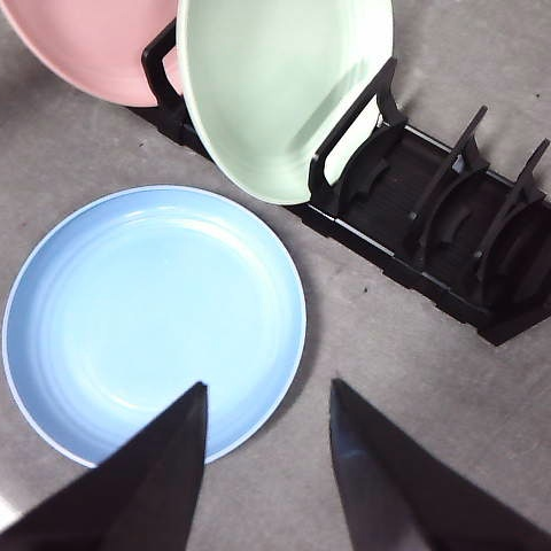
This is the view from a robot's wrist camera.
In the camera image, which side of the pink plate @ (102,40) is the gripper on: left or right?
Right
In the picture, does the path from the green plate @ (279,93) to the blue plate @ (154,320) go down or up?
Down
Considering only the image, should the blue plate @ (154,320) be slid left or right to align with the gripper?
Right
